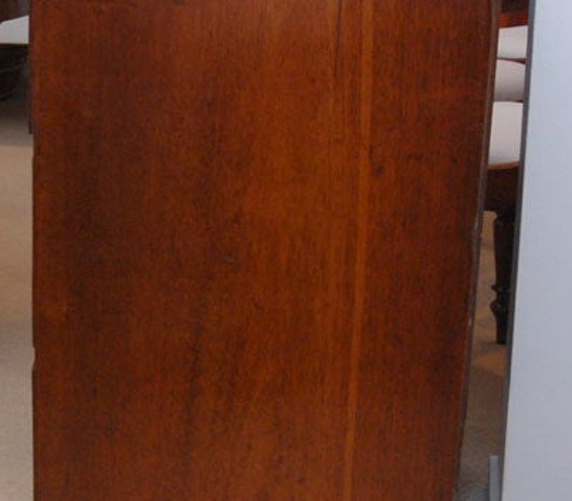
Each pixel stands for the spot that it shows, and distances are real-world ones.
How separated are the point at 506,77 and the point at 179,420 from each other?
1.56 metres

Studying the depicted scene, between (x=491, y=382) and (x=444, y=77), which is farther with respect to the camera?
(x=491, y=382)

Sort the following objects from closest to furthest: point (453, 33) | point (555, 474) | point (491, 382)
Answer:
point (453, 33) → point (555, 474) → point (491, 382)

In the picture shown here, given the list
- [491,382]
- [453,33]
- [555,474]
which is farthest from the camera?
[491,382]

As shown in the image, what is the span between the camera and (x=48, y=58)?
54.6 inches

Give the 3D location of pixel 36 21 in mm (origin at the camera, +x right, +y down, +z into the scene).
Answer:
(-236, -216, 1375)

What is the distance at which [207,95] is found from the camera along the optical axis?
1.38m

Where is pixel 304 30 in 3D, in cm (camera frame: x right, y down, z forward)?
(2, -20, 135)

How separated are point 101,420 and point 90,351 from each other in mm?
77

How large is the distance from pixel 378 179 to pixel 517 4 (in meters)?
0.84

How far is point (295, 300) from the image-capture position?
143 centimetres

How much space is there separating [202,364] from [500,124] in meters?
1.21

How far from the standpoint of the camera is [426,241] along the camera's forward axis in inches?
55.1

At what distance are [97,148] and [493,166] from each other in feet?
3.71

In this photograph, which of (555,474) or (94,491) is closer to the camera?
(94,491)

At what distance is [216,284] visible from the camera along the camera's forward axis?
4.70ft

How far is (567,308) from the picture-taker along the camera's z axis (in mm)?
2012

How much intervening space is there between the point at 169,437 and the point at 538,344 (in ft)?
2.36

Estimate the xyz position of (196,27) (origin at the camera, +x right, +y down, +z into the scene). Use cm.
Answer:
(-8, -21, 136)

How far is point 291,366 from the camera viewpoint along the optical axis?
145 centimetres

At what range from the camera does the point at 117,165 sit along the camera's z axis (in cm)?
141

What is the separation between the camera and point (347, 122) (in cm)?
137

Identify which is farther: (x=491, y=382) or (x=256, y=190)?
(x=491, y=382)
